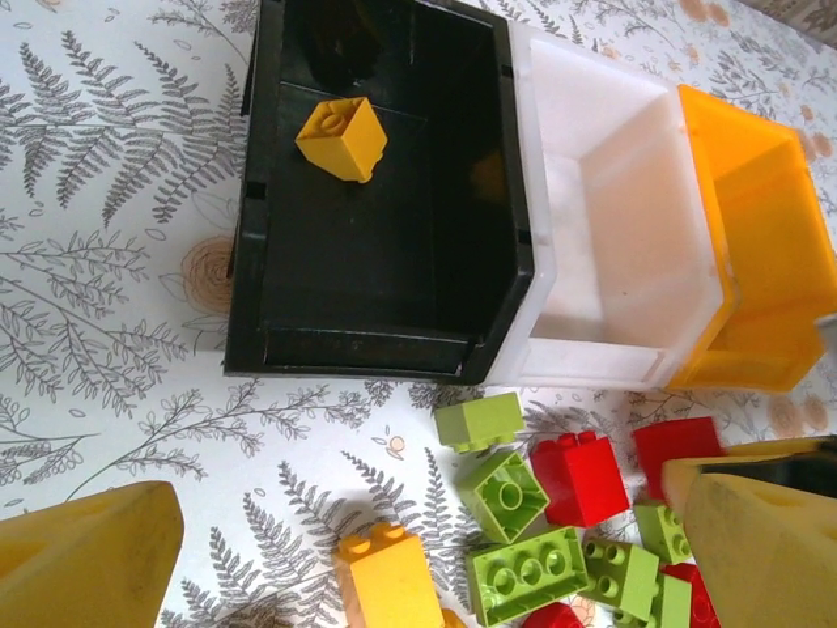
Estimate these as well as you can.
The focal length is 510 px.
whats the distance to the black bin at <396, 275> from the gripper fingers
Use inches.

7.6 inches.

whats the distance to the orange-yellow bin at <772, 242> from the gripper fingers
Use inches.

14.8 inches.

whats the distance to the white bin at <623, 297> from the gripper fingers
Use inches.

10.6 inches.

whats the distance to the orange-yellow plastic brick at <341, 138> from the gripper fingers
Use inches.

8.1 inches.

